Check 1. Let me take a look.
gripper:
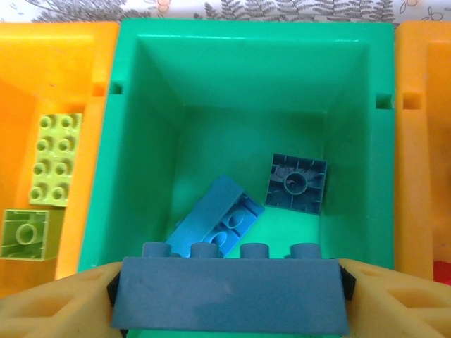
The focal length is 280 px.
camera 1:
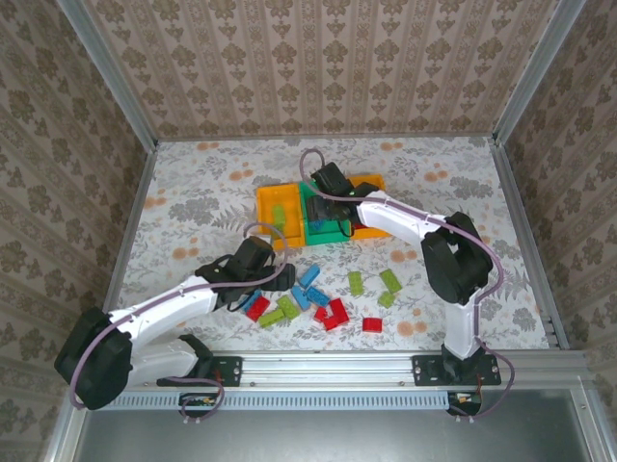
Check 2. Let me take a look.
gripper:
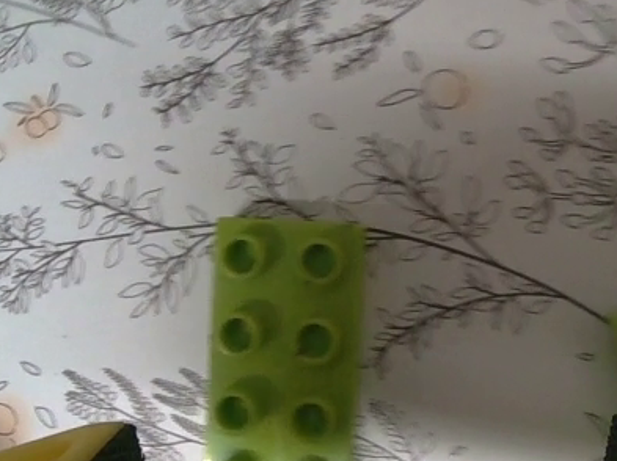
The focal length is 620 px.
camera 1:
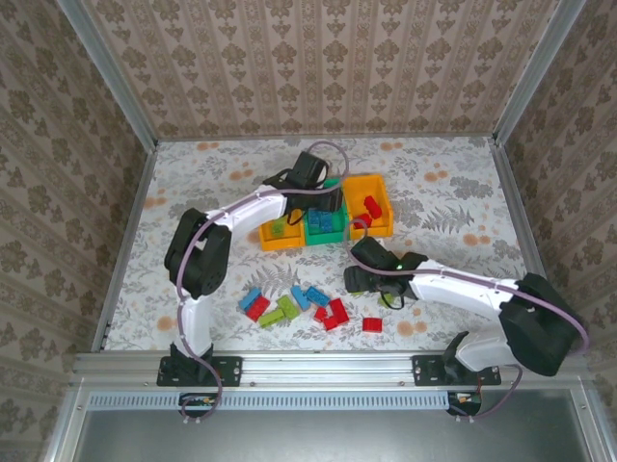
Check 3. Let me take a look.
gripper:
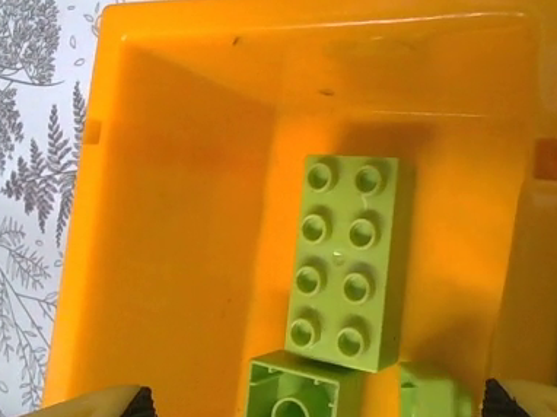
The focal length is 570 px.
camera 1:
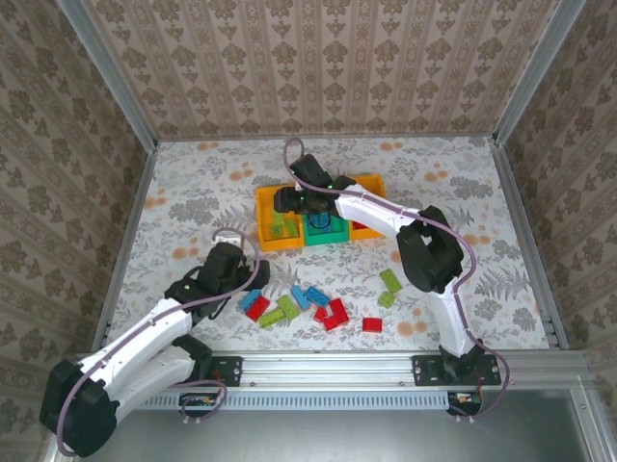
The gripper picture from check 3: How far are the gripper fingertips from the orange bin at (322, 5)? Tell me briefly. It measures 0.080 m.
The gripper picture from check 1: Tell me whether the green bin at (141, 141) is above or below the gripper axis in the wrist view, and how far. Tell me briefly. Should be 0.027 m up.
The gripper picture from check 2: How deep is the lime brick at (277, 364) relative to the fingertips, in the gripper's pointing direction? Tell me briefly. Around 0.031 m to go.
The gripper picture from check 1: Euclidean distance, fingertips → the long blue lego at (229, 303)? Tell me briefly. The long blue lego at (229, 303) is 0.025 m away.
